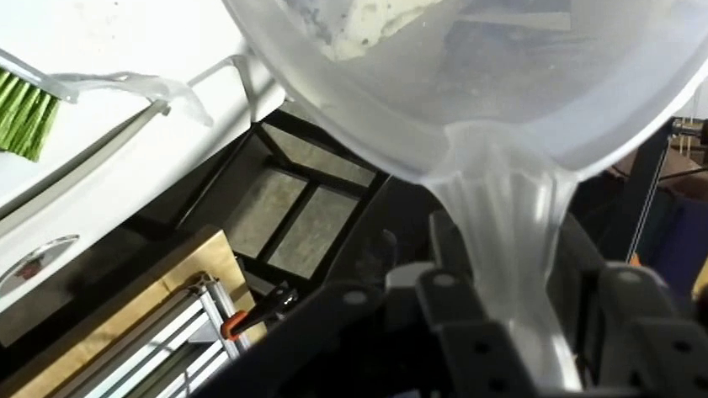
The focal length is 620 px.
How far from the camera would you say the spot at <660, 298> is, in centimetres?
11.7
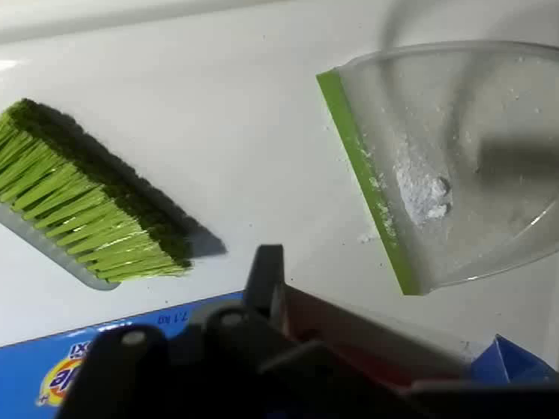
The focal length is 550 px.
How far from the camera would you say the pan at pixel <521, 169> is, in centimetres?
38.4
